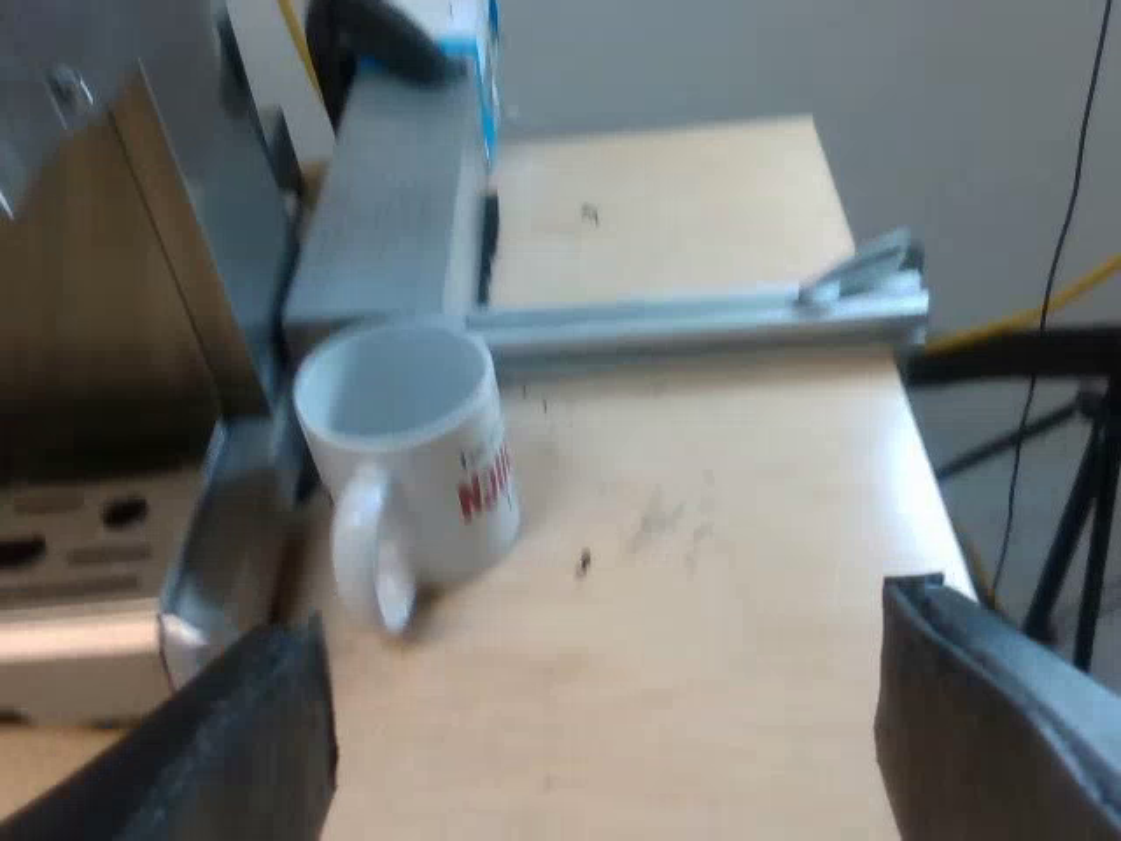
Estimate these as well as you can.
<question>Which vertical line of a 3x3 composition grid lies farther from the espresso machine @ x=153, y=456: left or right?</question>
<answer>right</answer>
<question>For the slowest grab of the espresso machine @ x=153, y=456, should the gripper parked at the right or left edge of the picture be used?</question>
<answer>right</answer>
